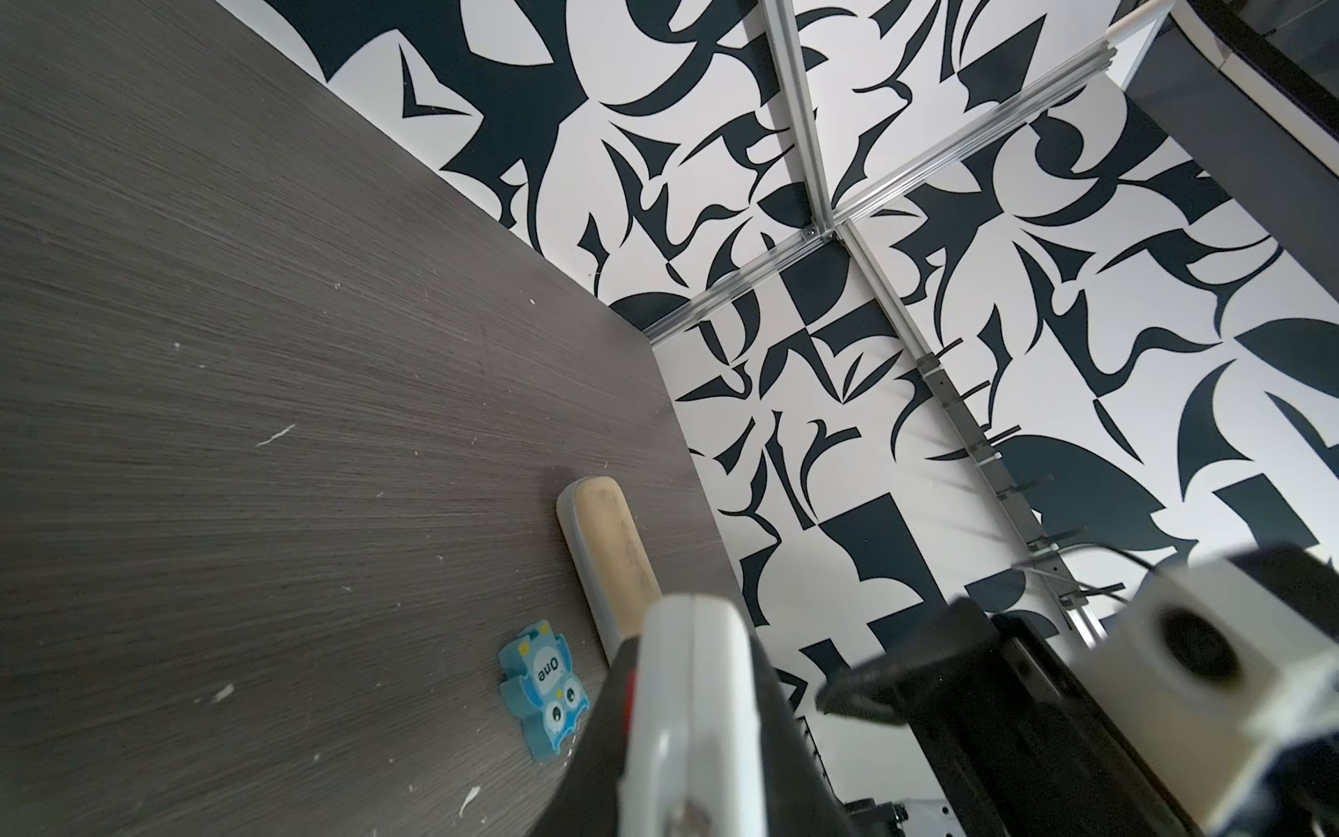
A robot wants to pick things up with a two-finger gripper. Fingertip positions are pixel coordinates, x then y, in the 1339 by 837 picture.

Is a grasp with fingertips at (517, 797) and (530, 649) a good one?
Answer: No

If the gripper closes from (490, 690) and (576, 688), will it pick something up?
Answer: Yes

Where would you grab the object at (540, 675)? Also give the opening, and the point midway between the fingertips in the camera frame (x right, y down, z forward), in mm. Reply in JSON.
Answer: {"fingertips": [[488, 670], [559, 759]], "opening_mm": 79, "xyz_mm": [-106, 194, 306]}

